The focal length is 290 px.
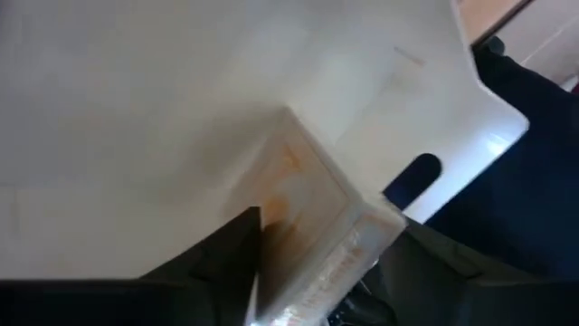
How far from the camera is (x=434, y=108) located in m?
0.144

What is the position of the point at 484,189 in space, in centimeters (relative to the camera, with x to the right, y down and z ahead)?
(33.7, 4.1, 50.8)

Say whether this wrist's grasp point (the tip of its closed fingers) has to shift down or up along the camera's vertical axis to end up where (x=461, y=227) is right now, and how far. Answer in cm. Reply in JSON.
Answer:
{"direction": "down", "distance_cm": 9.2}

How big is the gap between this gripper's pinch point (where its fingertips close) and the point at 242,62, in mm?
69

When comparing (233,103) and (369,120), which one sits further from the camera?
(369,120)

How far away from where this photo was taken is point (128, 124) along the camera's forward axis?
112 mm

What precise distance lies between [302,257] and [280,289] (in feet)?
0.036

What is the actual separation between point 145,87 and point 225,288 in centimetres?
7.8

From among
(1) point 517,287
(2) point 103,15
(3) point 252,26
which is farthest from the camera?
(3) point 252,26

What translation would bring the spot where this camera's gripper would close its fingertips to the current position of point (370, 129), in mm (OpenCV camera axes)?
(32, -38, 49)

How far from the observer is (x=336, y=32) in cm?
13.1

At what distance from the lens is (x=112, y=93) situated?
0.100 m

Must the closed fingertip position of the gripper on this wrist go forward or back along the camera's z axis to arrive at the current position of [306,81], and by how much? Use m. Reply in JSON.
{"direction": "forward", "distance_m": 0.029}

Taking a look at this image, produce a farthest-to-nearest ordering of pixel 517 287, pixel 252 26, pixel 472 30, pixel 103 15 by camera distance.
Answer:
1. pixel 472 30
2. pixel 252 26
3. pixel 103 15
4. pixel 517 287

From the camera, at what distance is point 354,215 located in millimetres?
70

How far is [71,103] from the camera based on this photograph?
9.6 centimetres

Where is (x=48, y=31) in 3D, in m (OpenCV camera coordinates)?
(-0.066, -0.037, 0.079)

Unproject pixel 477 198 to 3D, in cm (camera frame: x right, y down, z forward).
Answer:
(32.7, 5.8, 51.3)

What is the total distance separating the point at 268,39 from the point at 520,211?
1.686 feet

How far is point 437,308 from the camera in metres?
0.067

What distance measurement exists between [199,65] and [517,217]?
20.97 inches

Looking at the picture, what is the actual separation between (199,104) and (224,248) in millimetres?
71

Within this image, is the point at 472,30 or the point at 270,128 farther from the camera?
the point at 472,30

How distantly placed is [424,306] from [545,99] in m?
0.607

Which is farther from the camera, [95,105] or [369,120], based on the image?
[369,120]

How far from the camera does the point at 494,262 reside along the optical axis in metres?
0.065

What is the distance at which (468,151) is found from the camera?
141 millimetres
